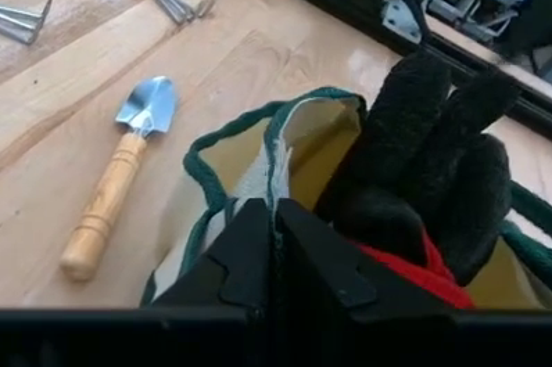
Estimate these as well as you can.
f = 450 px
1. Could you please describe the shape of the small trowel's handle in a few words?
Roughly cylindrical, with a rounded end
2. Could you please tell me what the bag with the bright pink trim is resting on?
The trim is dark green; it's on a wooden surface.
3. Report fingertip-to-glove at column 430, row 165 range. No need to be exact. Answer in a sentence.
The distance separating the glove at column 430, row 165 from the fingertips is 70 mm.
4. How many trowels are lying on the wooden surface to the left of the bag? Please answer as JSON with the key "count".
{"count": 1}
